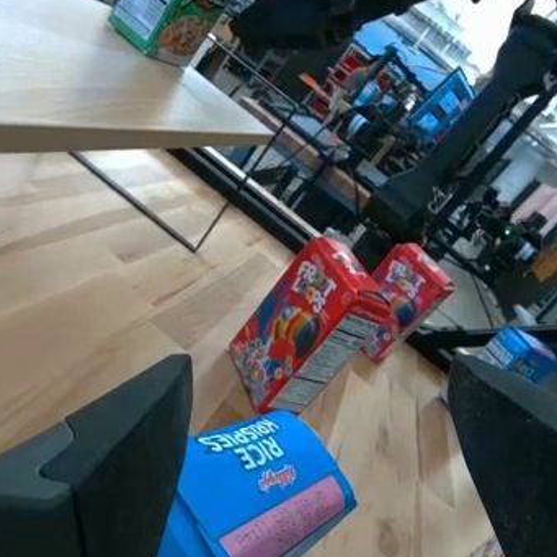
TCP to the red box at pixel (320, 314) along tool axis - 249 millimetres
the green box at pixel (165, 20) left/right of gripper - left
wrist frame vert delta from the gripper's centerline to the green box at pixel (165, 20) - 111 millimetres up
camera-to-green box at pixel (165, 20) distance - 404 millimetres
